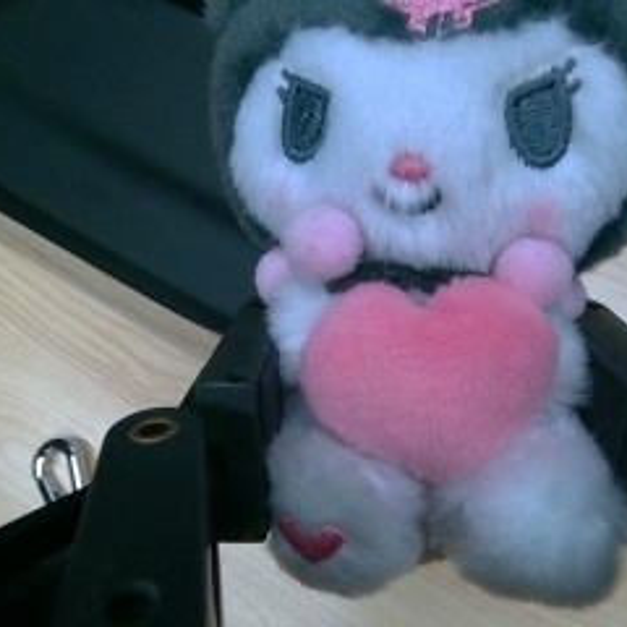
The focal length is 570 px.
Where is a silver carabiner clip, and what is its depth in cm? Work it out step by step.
Pixel: (61, 445)
Edges: (34, 478), (81, 457)
Size in the image = sqrt((81 - 34)^2 + (478 - 457)^2) = 51 px
Real size ≈ 2.4 cm
Distance = focal length * real size / size in the image = 570 * 2.4 / 51 = 26.8 cm
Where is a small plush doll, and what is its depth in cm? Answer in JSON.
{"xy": [453, 134], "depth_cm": 7.3}
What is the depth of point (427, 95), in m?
0.07
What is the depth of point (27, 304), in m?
0.27
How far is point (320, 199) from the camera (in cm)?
7.9
